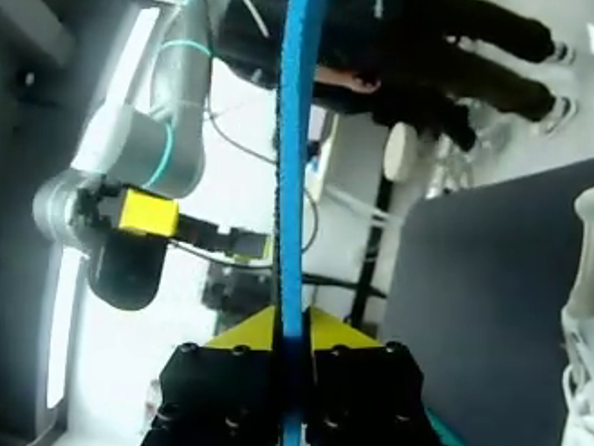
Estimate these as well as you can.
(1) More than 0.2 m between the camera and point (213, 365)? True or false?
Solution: False.
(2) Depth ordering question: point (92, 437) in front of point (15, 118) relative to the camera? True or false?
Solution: False.
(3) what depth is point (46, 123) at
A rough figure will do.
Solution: Around 2.6 m.
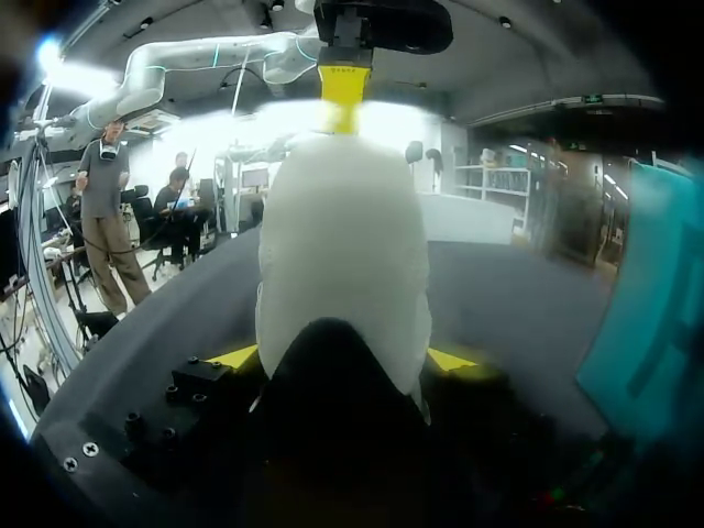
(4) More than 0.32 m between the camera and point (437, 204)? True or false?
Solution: True.
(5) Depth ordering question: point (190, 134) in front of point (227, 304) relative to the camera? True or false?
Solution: False.
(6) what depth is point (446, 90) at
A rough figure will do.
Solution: Around 3.5 m.
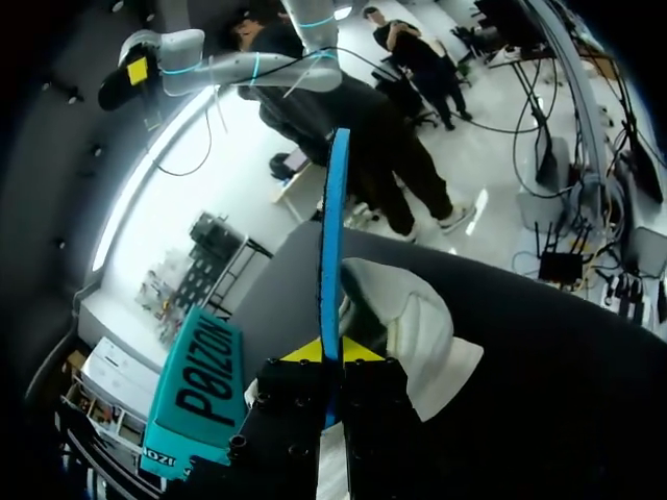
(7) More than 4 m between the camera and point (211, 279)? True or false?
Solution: False.
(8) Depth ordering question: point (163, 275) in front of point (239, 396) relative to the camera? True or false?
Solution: False.
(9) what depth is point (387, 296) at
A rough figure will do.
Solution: Around 0.1 m.
